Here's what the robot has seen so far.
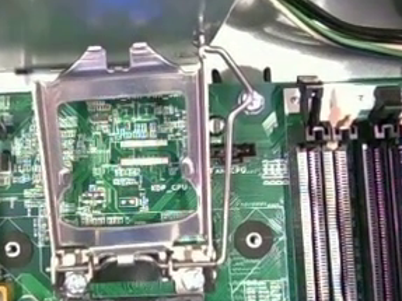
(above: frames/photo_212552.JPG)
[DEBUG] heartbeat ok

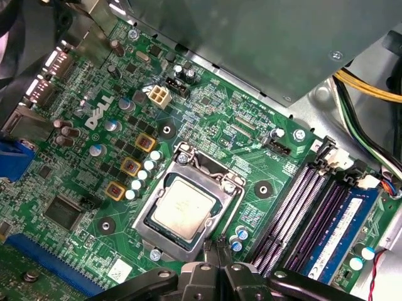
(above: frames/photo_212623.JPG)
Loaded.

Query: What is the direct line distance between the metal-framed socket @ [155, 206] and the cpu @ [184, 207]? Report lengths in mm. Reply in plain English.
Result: As the crow flies, the metal-framed socket @ [155, 206] to the cpu @ [184, 207] is 18 mm.
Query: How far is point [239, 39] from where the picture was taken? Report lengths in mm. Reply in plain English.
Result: Point [239, 39] has a depth from the camera of 131 mm.
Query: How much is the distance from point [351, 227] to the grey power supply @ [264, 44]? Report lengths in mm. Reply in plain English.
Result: distance from point [351, 227] to the grey power supply @ [264, 44] is roughly 108 mm
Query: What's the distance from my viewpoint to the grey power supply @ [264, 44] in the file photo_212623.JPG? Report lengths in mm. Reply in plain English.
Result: In camera coordinates, the grey power supply @ [264, 44] in the file photo_212623.JPG has a depth of 123 mm.
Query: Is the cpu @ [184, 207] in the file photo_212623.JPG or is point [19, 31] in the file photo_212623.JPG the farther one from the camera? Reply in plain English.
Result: Between the cpu @ [184, 207] in the file photo_212623.JPG and point [19, 31] in the file photo_212623.JPG, the greater distance from the camera belongs to the cpu @ [184, 207] in the file photo_212623.JPG.
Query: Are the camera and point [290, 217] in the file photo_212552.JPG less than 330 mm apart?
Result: Yes
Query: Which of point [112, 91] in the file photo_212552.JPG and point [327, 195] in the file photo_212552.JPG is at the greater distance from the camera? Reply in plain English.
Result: Of the two, point [112, 91] in the file photo_212552.JPG and point [327, 195] in the file photo_212552.JPG, the farther is point [327, 195] in the file photo_212552.JPG.
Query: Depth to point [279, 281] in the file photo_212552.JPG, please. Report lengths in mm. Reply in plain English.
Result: Point [279, 281] in the file photo_212552.JPG has a depth from the camera of 179 mm.
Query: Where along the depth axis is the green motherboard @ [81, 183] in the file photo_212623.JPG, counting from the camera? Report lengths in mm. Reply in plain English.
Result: The camera sees the green motherboard @ [81, 183] in the file photo_212623.JPG at a depth of 166 mm.
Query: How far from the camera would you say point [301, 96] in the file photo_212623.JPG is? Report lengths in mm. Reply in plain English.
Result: Seen from the camera, point [301, 96] in the file photo_212623.JPG lies at a depth of 149 mm.
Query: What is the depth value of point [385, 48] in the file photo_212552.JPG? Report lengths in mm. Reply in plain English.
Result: The estimated depth of point [385, 48] in the file photo_212552.JPG from the camera is 185 mm.
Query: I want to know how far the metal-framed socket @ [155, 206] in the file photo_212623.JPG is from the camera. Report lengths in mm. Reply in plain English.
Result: The picture puts the metal-framed socket @ [155, 206] in the file photo_212623.JPG at a depth of 159 mm.
